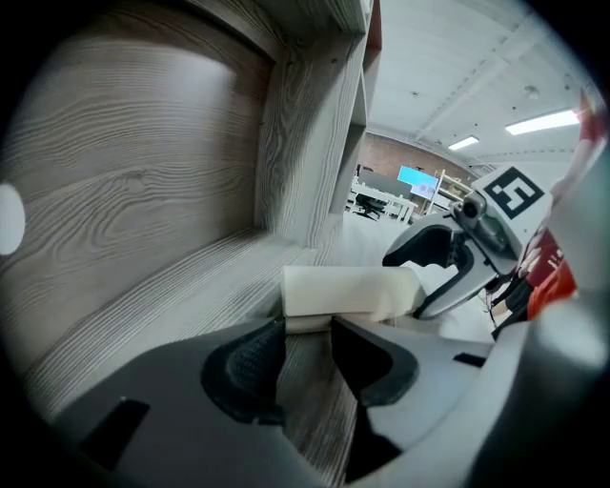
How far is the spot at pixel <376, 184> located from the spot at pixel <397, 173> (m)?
It comes to 2.95 meters.
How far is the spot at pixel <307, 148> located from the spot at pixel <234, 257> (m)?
It comes to 0.18 meters.
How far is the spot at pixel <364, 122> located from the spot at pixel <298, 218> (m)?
It comes to 0.33 meters.
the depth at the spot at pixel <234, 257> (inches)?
Its depth is about 7 inches.
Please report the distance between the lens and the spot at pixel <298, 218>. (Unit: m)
Looks like 0.23 meters.
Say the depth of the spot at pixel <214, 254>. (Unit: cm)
Around 18 centimeters.
